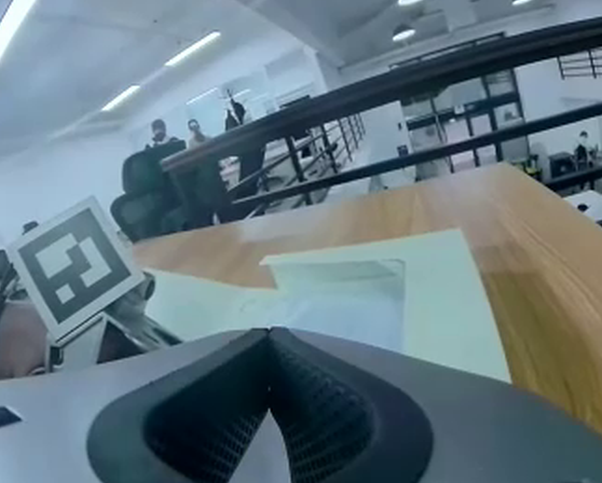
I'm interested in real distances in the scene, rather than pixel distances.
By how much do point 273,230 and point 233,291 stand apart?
0.816 ft

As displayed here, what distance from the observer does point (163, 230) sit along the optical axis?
120.8cm

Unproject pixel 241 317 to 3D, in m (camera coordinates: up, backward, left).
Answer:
(-0.100, -0.363, 0.076)

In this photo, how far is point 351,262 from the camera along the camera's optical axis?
307 millimetres

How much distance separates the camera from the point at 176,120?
16.328 feet

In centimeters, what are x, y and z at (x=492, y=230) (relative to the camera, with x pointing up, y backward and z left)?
(0.7, -35.7, -26.6)

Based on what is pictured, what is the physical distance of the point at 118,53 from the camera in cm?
342.7

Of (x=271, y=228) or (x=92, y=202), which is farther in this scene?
(x=271, y=228)

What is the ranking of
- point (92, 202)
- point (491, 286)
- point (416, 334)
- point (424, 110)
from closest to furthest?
point (92, 202) → point (416, 334) → point (491, 286) → point (424, 110)

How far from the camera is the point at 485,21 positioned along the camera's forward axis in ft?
14.233

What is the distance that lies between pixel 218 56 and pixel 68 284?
5.766 meters

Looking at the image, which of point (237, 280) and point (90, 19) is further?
point (90, 19)

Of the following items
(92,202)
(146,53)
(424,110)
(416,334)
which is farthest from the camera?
(424,110)

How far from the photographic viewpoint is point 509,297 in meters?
0.256

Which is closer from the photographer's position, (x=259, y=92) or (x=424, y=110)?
(x=259, y=92)

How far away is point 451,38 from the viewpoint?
473.6 cm

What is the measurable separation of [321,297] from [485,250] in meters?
0.213

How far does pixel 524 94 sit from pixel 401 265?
7.859 metres

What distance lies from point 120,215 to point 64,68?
14.571 ft

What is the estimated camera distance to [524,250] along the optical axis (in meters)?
0.300

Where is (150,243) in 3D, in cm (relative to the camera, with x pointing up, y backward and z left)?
(-1.9, -90.7, 52.0)

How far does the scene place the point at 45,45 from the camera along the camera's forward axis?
2.421 meters

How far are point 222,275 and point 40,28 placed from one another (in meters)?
4.451
